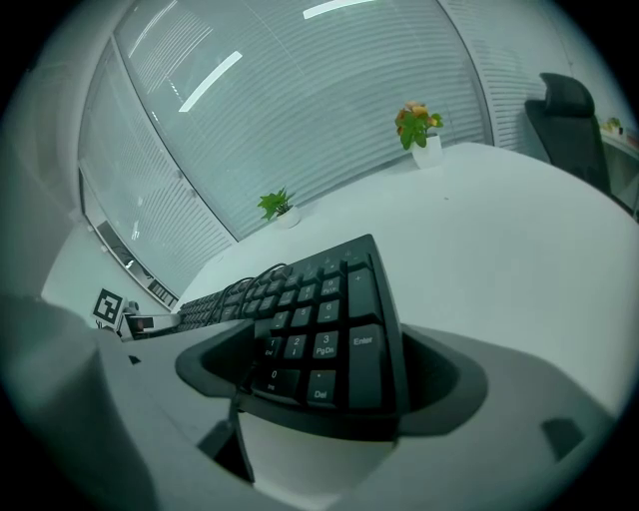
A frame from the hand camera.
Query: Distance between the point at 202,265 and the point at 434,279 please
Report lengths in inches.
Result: 40.1 in
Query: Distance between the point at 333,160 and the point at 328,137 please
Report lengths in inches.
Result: 2.7 in
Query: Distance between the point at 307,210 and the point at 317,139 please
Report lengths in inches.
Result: 8.5 in
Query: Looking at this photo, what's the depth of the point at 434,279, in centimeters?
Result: 11.4 cm
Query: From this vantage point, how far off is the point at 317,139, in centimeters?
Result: 37.9 cm
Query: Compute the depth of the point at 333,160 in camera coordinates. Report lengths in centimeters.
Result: 41.3 cm
